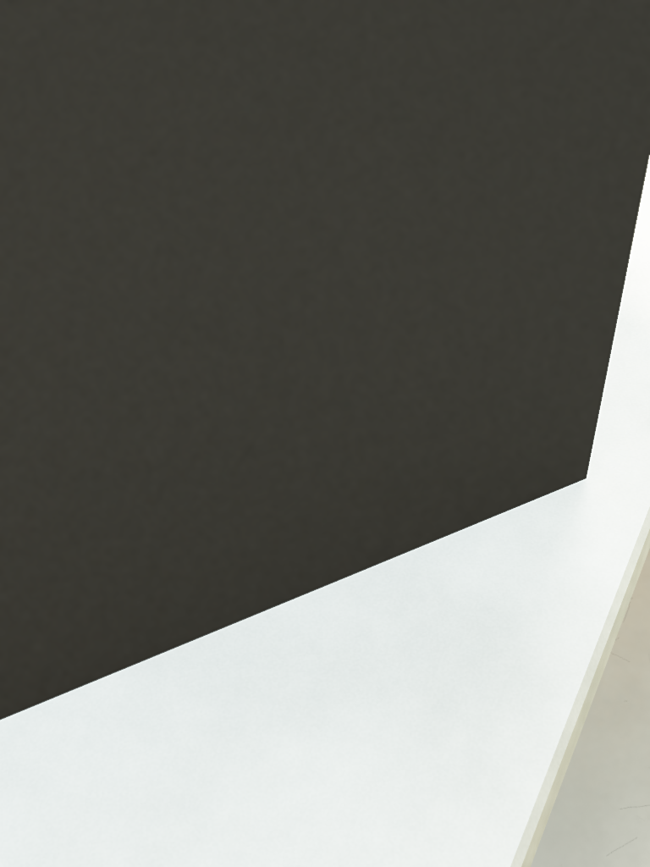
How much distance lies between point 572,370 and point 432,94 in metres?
0.101

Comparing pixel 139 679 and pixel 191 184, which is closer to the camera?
pixel 191 184

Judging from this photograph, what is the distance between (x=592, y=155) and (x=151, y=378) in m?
0.108

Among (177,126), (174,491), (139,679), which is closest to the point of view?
(177,126)

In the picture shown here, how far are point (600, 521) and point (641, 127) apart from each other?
113 mm

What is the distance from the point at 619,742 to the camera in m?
0.987

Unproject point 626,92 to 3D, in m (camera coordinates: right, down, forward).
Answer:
(0.065, -0.073, 0.266)

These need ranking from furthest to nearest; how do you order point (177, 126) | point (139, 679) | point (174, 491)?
point (139, 679)
point (174, 491)
point (177, 126)

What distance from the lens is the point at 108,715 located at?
295 millimetres

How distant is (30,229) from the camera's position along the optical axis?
217mm

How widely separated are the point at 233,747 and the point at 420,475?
8.1 cm

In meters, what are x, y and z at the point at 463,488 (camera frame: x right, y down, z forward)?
(0.036, 0.015, 0.327)

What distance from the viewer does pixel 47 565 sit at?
0.887ft

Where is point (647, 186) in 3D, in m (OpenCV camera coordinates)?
(0.120, -0.092, 0.465)

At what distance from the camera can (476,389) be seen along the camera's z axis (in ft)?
0.997

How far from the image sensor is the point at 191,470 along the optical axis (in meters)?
0.274

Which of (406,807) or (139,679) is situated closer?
(406,807)

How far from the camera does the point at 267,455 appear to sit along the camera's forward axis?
282 mm

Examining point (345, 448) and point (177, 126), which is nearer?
point (177, 126)

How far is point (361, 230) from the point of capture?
0.254m

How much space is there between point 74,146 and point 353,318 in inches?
3.10

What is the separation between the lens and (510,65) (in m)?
0.246

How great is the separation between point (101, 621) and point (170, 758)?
0.115 feet
